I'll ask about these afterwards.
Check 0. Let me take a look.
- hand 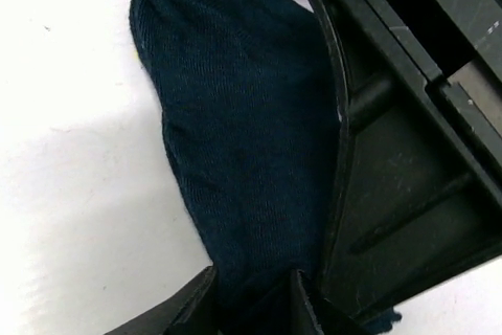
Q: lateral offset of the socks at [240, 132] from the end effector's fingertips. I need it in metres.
0.007 to the left
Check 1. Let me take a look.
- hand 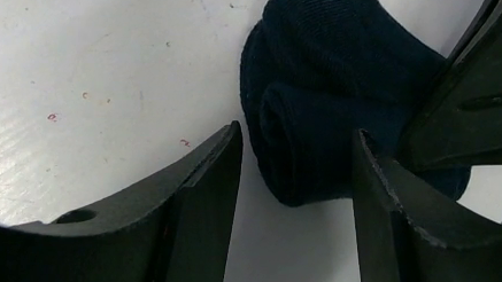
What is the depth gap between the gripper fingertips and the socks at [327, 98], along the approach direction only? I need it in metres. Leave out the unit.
0.026
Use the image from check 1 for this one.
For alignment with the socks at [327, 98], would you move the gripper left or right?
right
